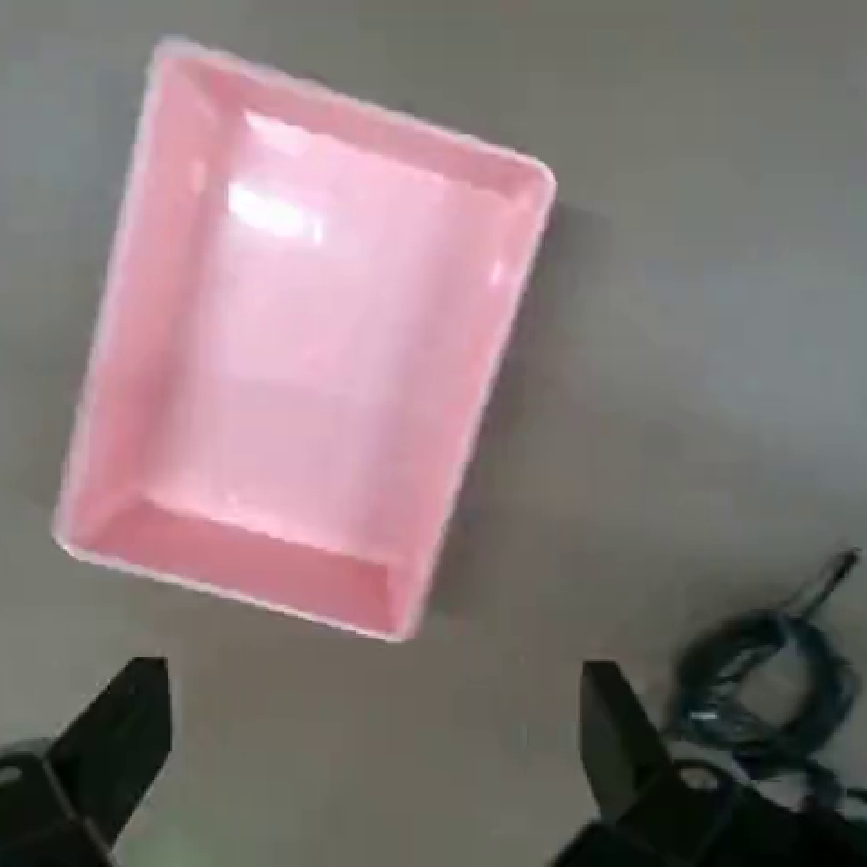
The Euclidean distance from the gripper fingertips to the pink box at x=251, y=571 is 356 mm.
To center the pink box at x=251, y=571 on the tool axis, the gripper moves 113 mm to the left and 82 mm down.
